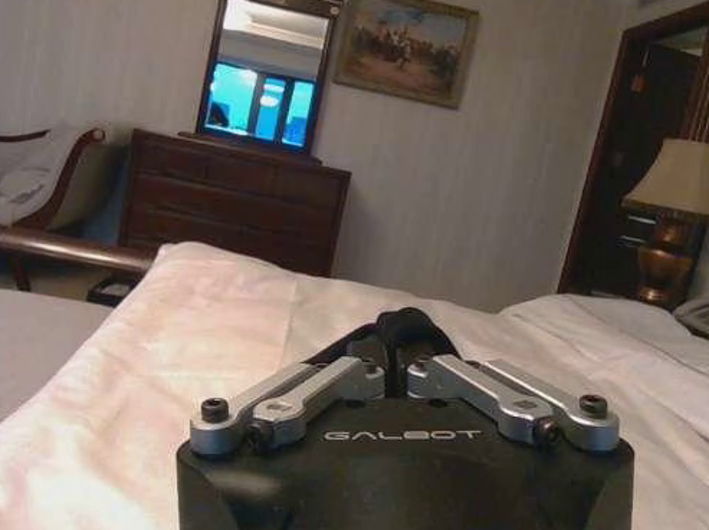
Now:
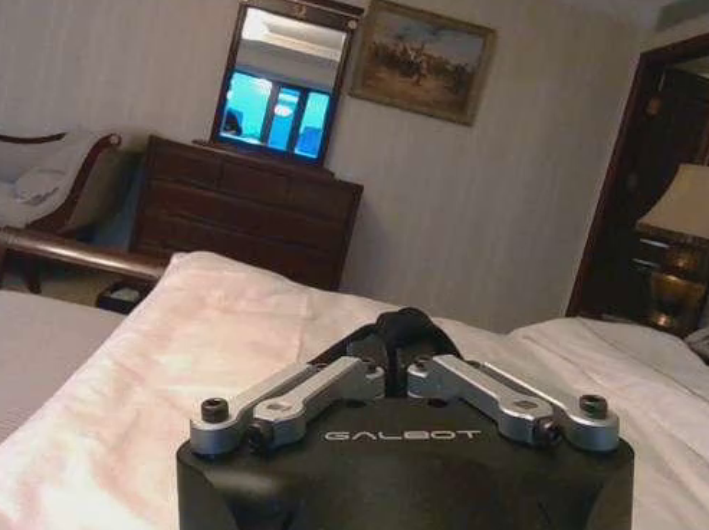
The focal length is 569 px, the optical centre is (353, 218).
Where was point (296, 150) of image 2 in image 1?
[284, 139]
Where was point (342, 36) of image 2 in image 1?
[325, 23]
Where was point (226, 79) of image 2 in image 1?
[209, 71]
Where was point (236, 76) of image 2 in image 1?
[220, 68]
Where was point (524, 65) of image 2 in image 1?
[508, 46]
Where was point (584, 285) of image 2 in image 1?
[573, 262]
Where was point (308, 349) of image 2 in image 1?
[300, 336]
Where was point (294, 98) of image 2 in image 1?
[279, 88]
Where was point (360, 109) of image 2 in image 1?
[345, 96]
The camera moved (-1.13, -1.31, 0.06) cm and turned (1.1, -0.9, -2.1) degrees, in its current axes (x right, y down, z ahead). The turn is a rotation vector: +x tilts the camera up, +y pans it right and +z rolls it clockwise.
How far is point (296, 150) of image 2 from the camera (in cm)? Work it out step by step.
Same point in image 1: (284, 139)
Lens distortion: small
With the camera's turn undone = (284, 139) rotated by (-1.1, 0.9, 2.1) degrees = (296, 148)
Shift in y = 148 - 150 = -2 px, too small to triangulate
Depth ≈ 335.7 cm
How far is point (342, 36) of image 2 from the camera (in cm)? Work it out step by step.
Same point in image 1: (325, 23)
Lens distortion: small
With the camera's turn undone = (325, 23) rotated by (-1.1, 0.9, 2.1) degrees = (341, 35)
Shift in x = 341 - 342 = -1 px, too small to triangulate
Depth ≈ 329.2 cm
